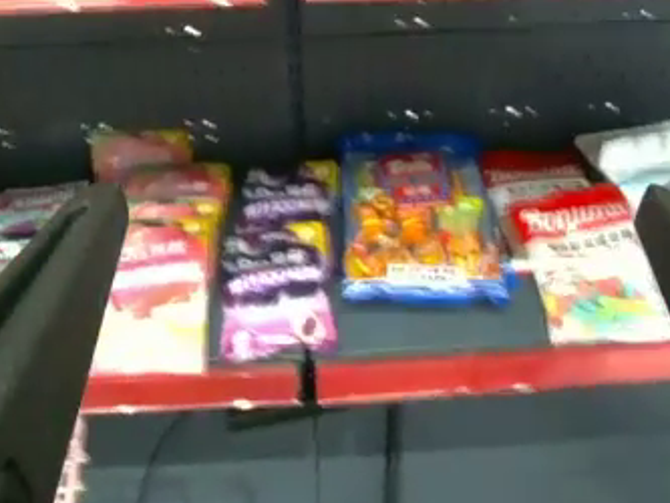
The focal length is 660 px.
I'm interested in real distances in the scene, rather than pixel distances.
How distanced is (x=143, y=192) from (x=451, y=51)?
1.224 feet

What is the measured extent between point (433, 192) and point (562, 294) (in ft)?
0.558

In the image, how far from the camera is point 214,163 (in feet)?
2.530

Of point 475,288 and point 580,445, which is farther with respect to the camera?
point 580,445

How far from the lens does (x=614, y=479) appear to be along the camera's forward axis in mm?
955

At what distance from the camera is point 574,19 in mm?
686

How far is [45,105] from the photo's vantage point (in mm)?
719

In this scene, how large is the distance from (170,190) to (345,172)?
0.649 feet

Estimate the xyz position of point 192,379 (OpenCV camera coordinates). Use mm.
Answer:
(-132, 118, 608)

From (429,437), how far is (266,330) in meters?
0.461

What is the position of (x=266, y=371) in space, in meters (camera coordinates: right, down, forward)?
(-0.064, 0.110, 0.606)

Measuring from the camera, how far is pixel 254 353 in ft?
1.992

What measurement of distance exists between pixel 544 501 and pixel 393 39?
0.671 m

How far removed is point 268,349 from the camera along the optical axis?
609mm

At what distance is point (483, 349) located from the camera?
0.617 metres

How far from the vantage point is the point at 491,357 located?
616 mm

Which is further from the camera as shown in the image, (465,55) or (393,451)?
(393,451)

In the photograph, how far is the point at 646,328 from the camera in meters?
0.623

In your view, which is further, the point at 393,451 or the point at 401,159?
the point at 393,451

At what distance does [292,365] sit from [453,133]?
1.136 feet

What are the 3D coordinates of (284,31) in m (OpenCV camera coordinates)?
(-0.053, -0.227, 0.669)
